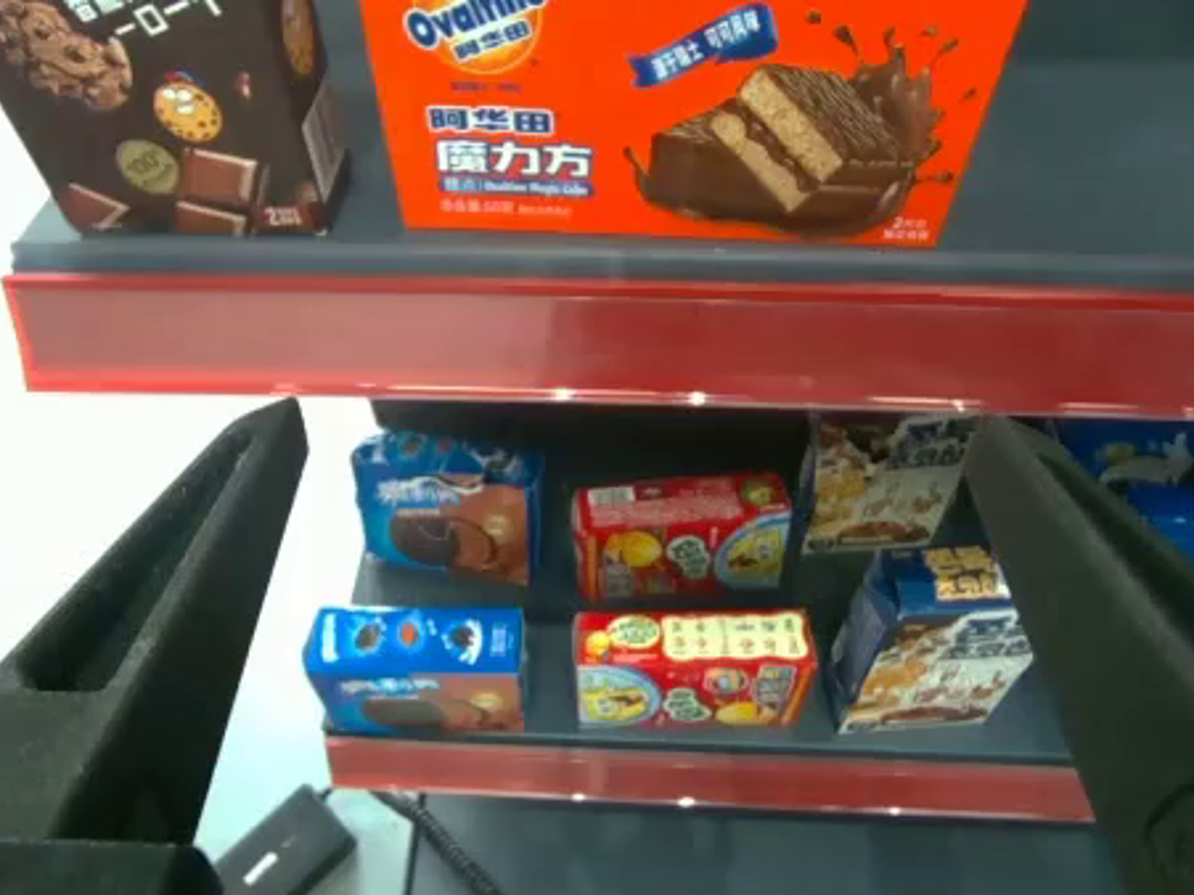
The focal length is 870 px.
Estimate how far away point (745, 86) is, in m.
0.220
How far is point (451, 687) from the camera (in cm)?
49.9
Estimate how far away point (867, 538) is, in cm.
59.3
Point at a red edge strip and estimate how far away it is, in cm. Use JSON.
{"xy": [692, 779], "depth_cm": 54.3}
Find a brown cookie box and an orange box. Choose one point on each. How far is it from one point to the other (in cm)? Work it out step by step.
Brown cookie box: pixel (162, 94), depth ~ 22.2 cm
Orange box: pixel (615, 117), depth ~ 22.9 cm
Difference across the image ~ 11.7 cm
Depth difference = 22.9 - 22.2 = 0.7 cm
Straight-line distance = sqrt(difference across the image**2 + depth difference**2) = sqrt(11.7**2 + 0.7**2) = 11.7 cm
